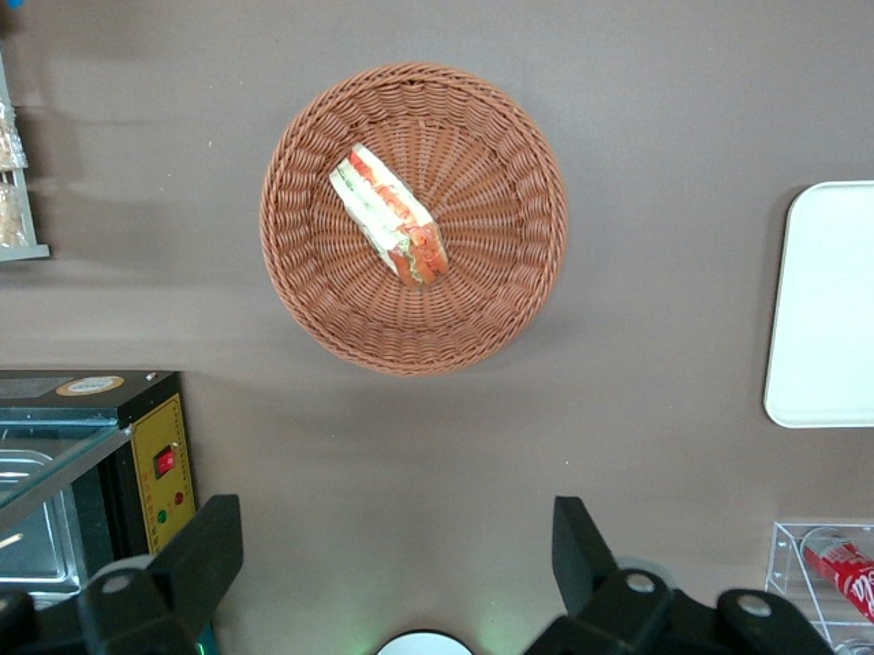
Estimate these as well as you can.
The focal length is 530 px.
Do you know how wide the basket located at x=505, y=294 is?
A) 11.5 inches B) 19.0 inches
A
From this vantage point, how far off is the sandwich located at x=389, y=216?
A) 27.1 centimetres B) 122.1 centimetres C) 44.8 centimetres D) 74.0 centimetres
C
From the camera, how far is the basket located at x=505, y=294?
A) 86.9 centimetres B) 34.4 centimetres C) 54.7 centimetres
C
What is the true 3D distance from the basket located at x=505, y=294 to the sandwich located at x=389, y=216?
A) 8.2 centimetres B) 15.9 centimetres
B
